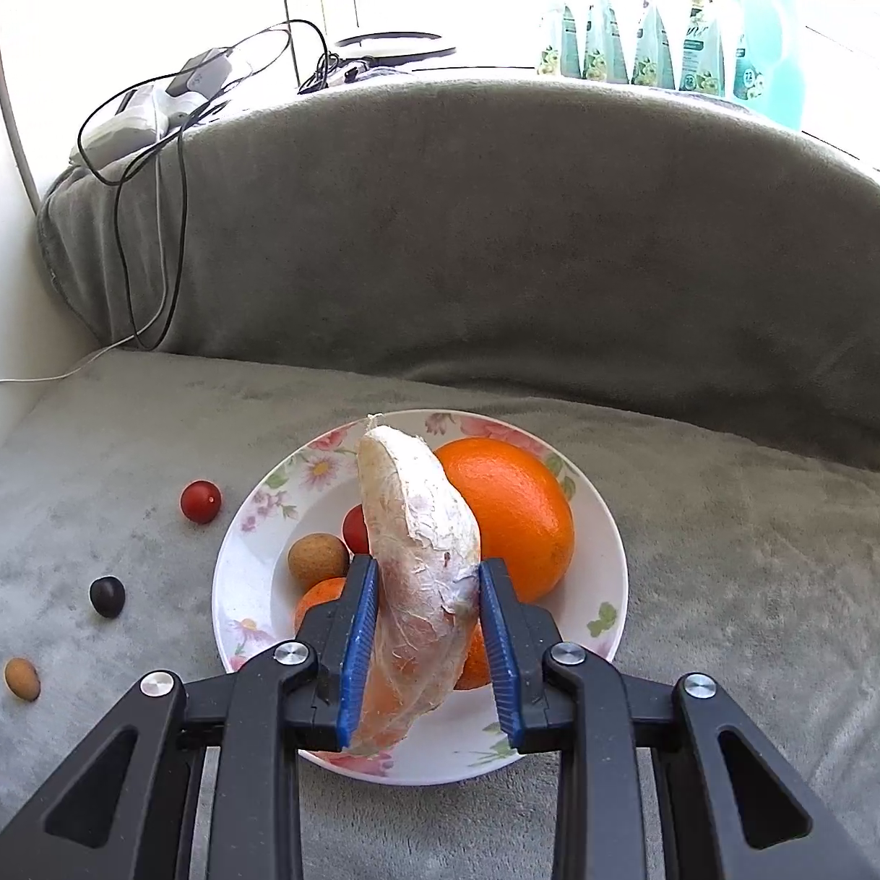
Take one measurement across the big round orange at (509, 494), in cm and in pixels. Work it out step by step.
Real span ~ 6.6 cm
Endpoints: (483, 437), (552, 589)
Span in pixels = sqrt((552 - 483)**2 + (589 - 437)**2) = 167 px
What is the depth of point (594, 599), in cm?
16.7
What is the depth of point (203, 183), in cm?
24.5
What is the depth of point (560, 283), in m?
0.24
